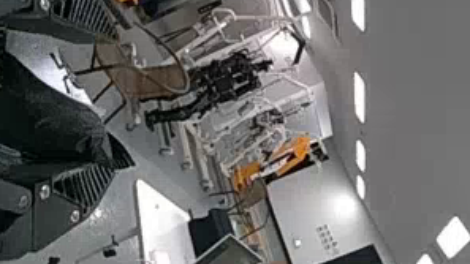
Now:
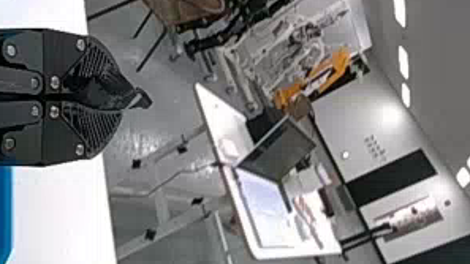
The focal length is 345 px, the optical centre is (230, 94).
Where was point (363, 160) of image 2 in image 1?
[314, 251]
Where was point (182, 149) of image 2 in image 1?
[109, 252]
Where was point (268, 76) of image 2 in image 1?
[228, 153]
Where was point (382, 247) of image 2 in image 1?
out of view
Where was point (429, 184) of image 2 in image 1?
out of view
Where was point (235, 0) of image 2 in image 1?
[203, 78]
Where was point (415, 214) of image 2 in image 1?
out of view
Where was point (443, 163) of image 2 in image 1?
[393, 262]
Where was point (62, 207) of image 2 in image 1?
out of view
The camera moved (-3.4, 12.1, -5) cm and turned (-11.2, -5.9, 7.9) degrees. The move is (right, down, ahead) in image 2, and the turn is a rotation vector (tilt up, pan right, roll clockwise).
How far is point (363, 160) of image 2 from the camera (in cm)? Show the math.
Same point in image 1: (314, 251)
Lens distortion: small
With the camera's turn undone = (314, 251) rotated by (11.2, 5.9, -7.9) degrees = (362, 165)
Parallax in y = 165 - 160 = 5 px, too small to triangulate
Depth by eye ≈ 805.9 cm
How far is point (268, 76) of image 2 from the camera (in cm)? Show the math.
Same point in image 1: (228, 153)
Lens distortion: small
With the camera's turn undone = (228, 153) rotated by (11.2, 5.9, -7.9) degrees = (267, 83)
Parallax in y = 83 - 76 = 7 px, too small to triangulate
Depth by eye ≈ 583.7 cm
